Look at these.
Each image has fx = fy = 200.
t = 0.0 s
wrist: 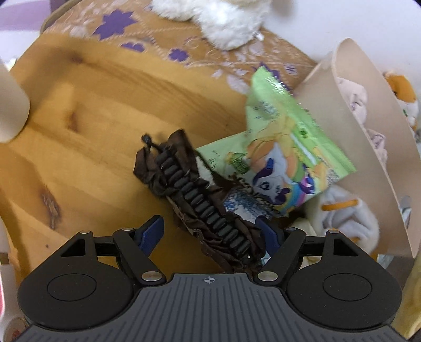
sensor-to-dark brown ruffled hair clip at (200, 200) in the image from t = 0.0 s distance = 13.1 cm
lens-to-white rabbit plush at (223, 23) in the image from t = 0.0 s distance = 18.3 cm
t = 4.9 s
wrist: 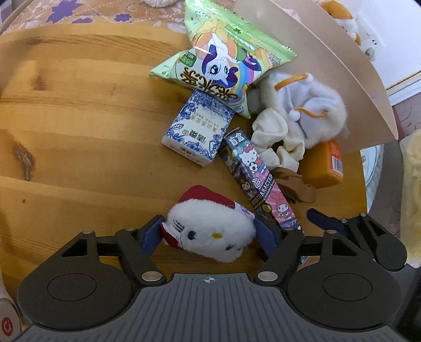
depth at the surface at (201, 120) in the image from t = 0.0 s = 20.5 cm
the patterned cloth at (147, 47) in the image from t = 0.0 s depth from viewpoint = 20.4 cm
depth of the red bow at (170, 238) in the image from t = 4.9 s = 12.2 cm
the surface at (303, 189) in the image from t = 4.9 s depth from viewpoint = 19.4 cm
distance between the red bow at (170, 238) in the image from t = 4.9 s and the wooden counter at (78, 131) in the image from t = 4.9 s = 12.9 cm
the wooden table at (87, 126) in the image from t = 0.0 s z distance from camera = 16.6 cm
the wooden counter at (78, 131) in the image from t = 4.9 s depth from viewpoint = 15.1 cm
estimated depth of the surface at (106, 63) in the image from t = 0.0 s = 18.5 cm
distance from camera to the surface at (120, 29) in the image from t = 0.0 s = 19.9 cm
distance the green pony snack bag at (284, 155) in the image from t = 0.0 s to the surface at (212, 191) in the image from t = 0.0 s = 5.7 cm
